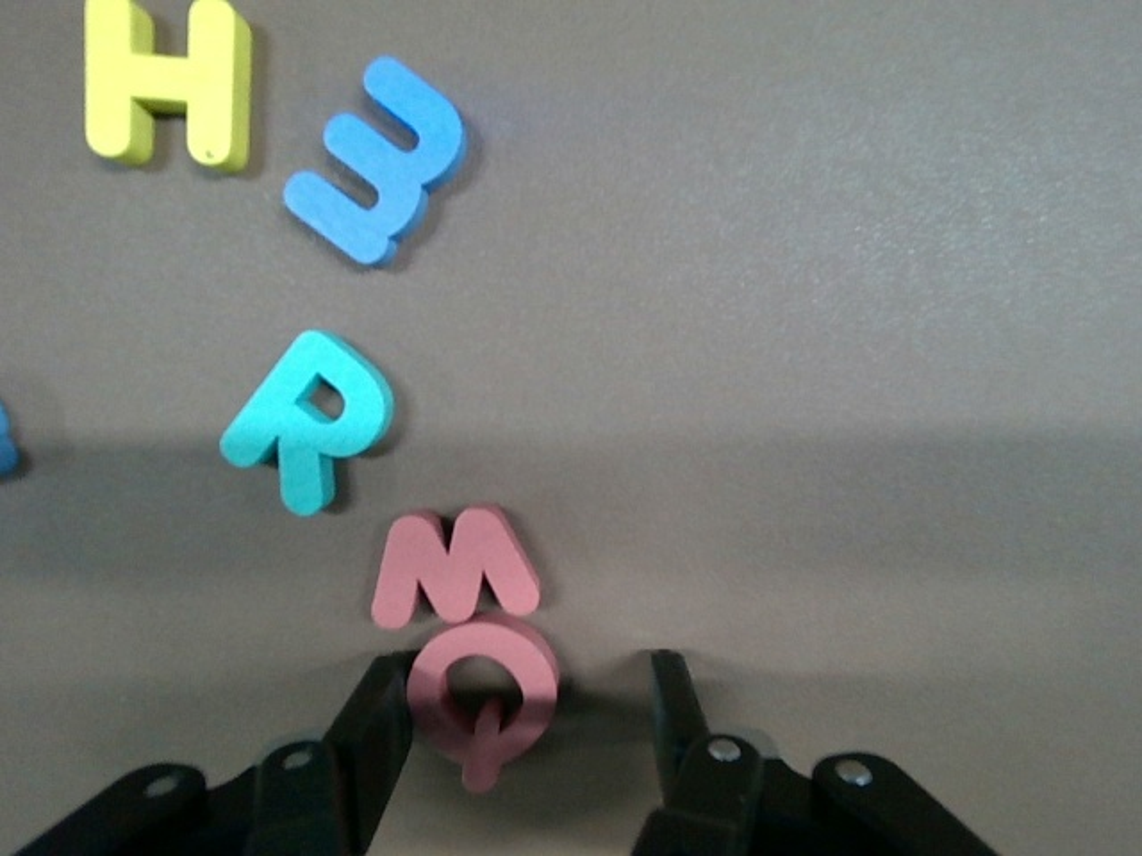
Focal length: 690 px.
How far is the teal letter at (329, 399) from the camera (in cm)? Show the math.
Real size: about 2.8 cm
Opposite edges: (278, 464), (363, 358)
Apparent size = sqrt((363 - 278)^2 + (464 - 358)^2) = 136 px
Distance = focal length * real size / apparent size = 690 * 2.8 / 136 = 14.2 cm
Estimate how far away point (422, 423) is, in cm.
15.0
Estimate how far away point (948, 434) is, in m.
0.149
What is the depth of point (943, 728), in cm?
15.6
